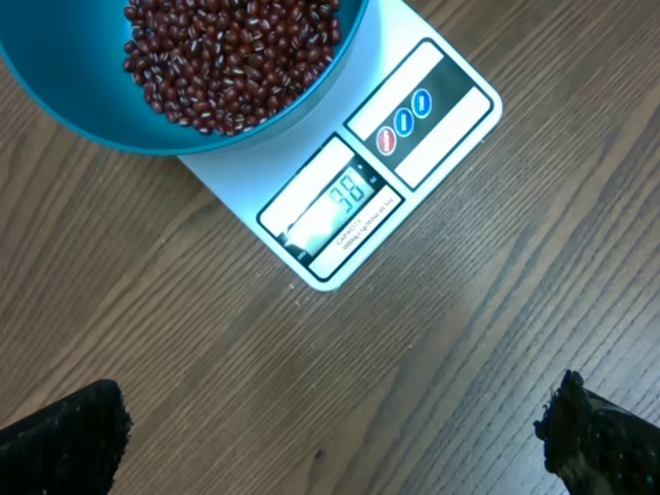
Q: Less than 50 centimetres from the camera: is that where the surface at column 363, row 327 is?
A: Yes.
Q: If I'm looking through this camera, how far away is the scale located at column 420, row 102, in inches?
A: 9.8 inches.
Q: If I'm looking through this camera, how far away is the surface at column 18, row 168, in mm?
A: 301 millimetres.
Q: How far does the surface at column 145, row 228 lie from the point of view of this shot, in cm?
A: 28.8 centimetres.
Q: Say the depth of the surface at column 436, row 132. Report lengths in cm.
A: 24.9 centimetres.
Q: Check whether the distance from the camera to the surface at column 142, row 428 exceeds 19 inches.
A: No.
